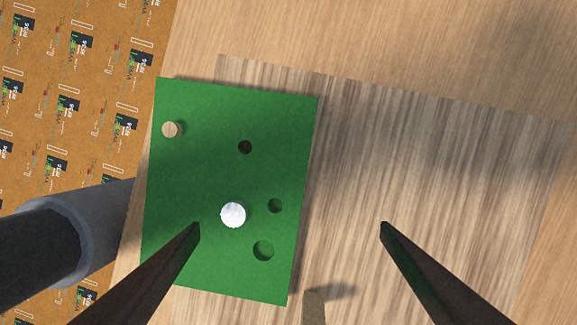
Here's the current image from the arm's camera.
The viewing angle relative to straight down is 7 deg.
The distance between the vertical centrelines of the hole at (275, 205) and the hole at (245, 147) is 2 inches.
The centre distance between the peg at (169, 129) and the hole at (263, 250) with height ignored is 5 inches.
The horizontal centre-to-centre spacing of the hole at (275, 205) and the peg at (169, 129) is 4 inches.
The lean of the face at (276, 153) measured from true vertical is 90 deg.
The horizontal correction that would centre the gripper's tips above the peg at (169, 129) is 5 inches.
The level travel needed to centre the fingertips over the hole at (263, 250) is 2 inches.
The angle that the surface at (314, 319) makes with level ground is 90 deg.
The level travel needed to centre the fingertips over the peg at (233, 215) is 2 inches.
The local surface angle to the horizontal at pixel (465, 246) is 0 deg.
